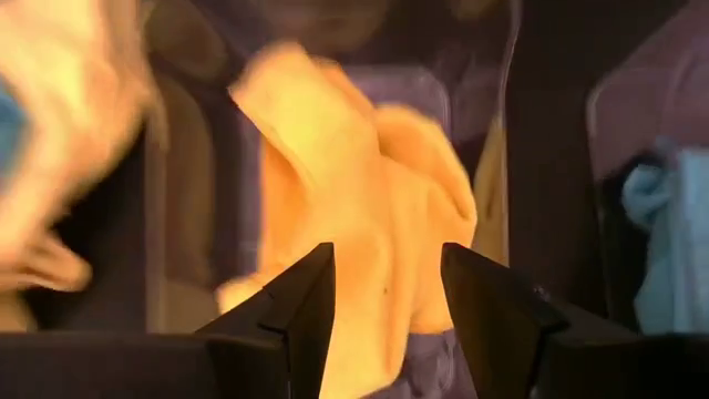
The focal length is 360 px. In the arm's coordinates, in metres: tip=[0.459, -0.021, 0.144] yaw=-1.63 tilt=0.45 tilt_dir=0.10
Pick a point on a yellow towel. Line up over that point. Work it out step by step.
Yellow towel: at (366, 188)
Spot straight below the gripper: (389, 255)
Gap right in the image ≈ -0.012 m
Gap up in the image ≈ 0.032 m
Image right, in the arm's axes = (cos(yaw), sin(yaw)) = (cos(-1.63), sin(-1.63)) = (-0.059, -0.998)
Image up, in the arm's axes = (-sin(yaw), cos(yaw)) = (0.998, -0.059)
Move = gap right × image right + gap up × image up = -0.012 × (-0.059, -0.998) + 0.032 × (0.998, -0.059) = (0.033, 0.010) m
Goal = tip + move = (0.459, -0.021) + (0.033, 0.010) = (0.492, -0.011) m
Distance to move = √(0.033² + 0.010²) = 0.034 m
Lined up before the move (within 0.02 m)? 0.034 ≥ 0.02, so no
